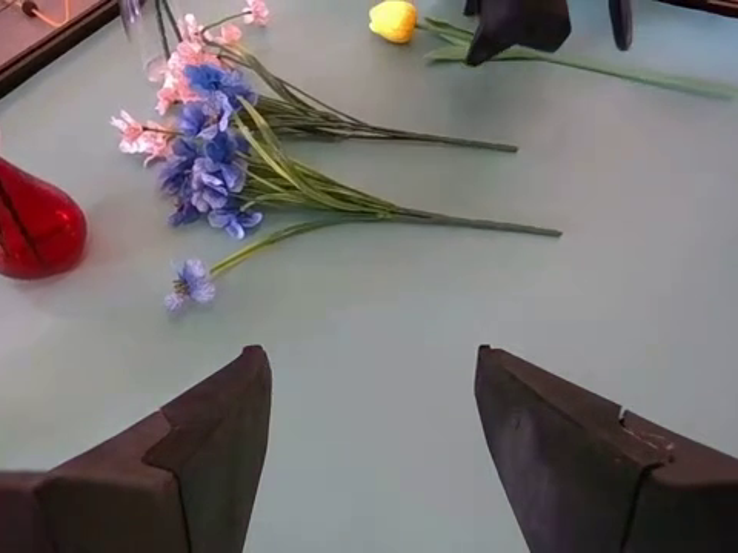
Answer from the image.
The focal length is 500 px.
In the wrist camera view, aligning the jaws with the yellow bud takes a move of five centimetres to the right and twelve centimetres up.
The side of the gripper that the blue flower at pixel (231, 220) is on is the left.
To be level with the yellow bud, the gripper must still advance forty-three centimetres.
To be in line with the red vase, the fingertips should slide twenty centimetres to the left.
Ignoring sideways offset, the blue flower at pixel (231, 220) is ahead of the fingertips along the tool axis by twenty-five centimetres.
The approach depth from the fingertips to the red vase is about twenty-one centimetres.
